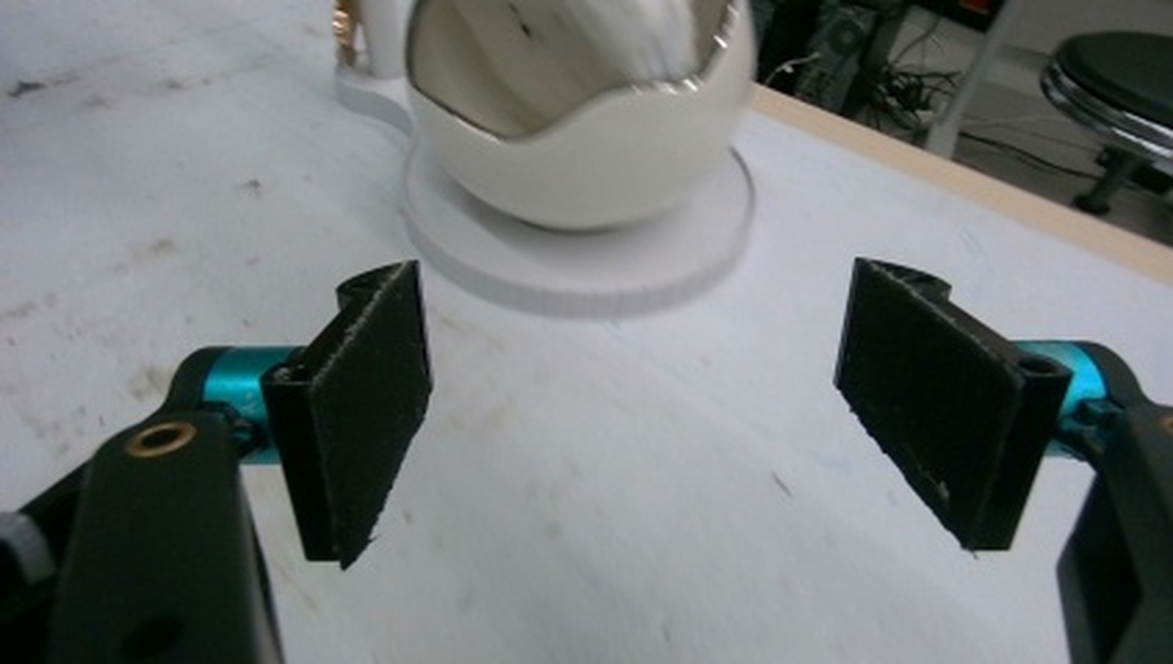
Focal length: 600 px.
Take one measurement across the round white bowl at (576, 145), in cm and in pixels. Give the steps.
Physical size ~ 11.8 cm
Edge pixels: (416, 114), (740, 114)
Size in the image = 740 - 416 = 324 px
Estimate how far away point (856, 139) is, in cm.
36.3
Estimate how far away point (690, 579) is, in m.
0.176
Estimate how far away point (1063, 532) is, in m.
0.194
